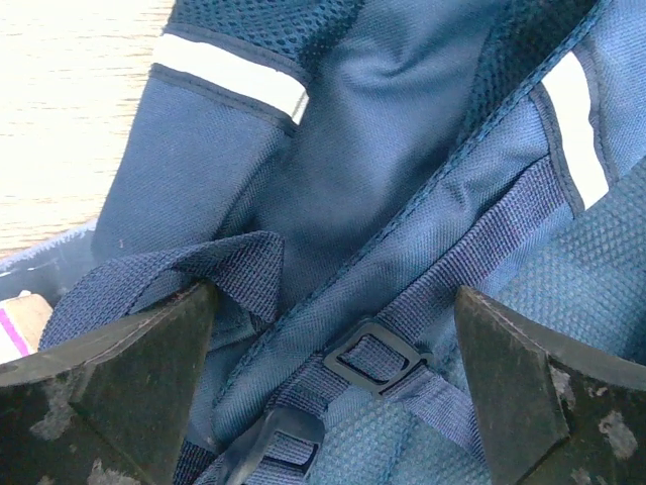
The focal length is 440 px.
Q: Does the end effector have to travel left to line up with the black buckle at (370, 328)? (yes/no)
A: No.
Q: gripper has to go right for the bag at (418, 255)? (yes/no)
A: Yes.
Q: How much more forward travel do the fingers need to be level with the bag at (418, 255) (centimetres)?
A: ~0.8 cm.
